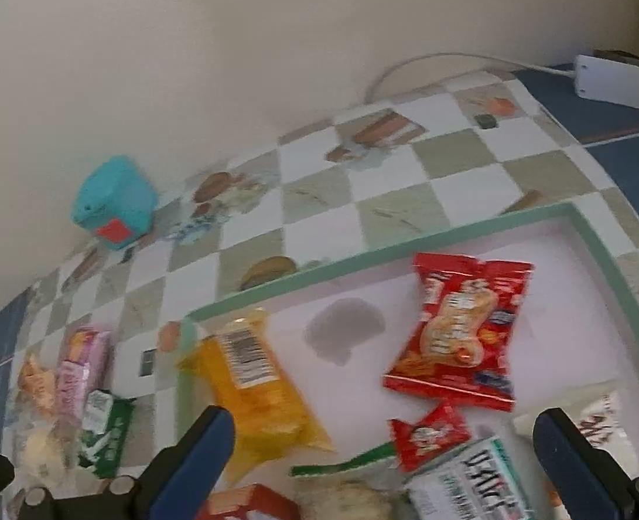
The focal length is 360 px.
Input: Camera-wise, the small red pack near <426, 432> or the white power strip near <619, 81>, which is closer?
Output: small red pack
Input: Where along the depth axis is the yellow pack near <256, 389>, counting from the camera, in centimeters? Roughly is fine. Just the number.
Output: 19
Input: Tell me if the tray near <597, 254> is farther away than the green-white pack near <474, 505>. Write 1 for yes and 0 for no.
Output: 1
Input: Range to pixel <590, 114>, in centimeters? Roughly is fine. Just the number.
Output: 28
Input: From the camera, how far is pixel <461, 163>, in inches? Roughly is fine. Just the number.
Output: 12
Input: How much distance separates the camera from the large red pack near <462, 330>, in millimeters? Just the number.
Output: 164
